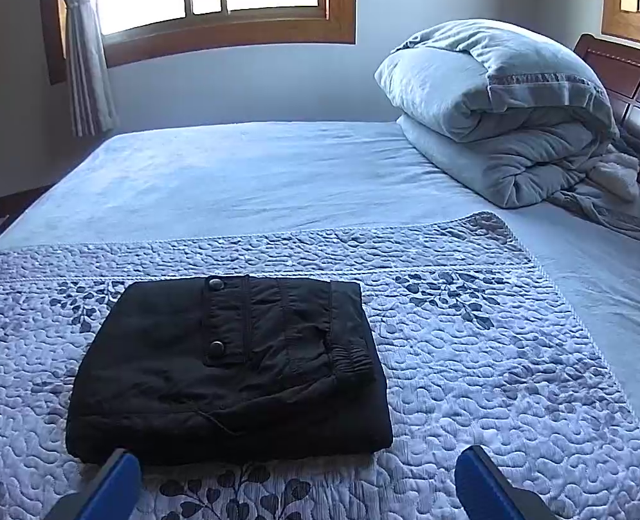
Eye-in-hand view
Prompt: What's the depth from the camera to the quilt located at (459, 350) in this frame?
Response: 50.0 centimeters

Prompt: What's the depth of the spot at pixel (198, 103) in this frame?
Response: 199.0 centimeters

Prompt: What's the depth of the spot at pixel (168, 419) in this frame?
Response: 31.6 centimeters

